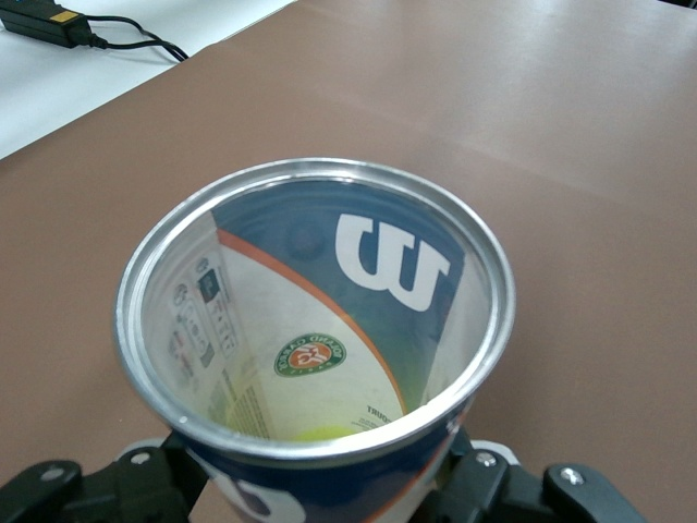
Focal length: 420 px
To point right at the can, I need to shift 0.5 centimetres left and 4.2 centimetres up.
To be level with the can, the gripper must still advance 0.7 centimetres.
